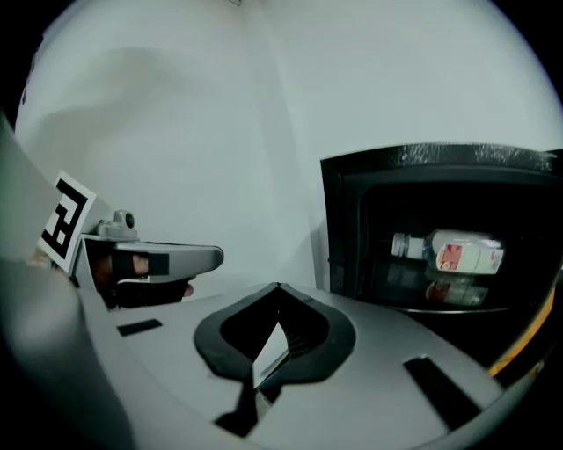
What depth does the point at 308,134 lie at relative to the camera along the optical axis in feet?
1.47

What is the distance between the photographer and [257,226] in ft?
1.63

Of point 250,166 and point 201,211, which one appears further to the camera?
point 250,166

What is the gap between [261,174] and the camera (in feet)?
1.67

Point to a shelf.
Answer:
[440, 309]

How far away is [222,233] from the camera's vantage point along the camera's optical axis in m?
0.39

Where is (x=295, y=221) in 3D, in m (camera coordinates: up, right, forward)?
(-0.007, 0.052, 0.520)

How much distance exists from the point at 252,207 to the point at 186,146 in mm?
290

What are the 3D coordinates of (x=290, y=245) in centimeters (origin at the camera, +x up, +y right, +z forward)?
(-11.0, 3.7, 56.3)

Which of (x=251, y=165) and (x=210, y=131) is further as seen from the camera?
(x=251, y=165)

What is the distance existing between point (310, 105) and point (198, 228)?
57.2 cm

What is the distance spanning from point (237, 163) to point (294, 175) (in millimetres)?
209

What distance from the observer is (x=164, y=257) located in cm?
9.0

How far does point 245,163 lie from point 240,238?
27.0 centimetres

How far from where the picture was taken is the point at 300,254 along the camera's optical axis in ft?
1.78

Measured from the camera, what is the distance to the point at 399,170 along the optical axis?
91 millimetres

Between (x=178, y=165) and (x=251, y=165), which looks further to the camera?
(x=251, y=165)

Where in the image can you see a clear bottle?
(451, 251)

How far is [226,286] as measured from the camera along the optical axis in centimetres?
39.2
